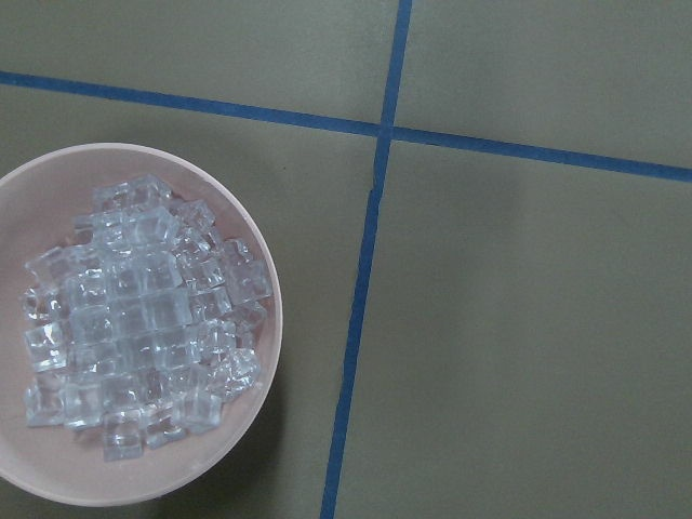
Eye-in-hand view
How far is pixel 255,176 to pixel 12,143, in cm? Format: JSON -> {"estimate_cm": 19.0}
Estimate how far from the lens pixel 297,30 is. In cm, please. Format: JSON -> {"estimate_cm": 38.6}
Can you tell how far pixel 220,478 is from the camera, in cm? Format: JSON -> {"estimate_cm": 36.6}
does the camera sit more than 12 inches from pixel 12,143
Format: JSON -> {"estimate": true}
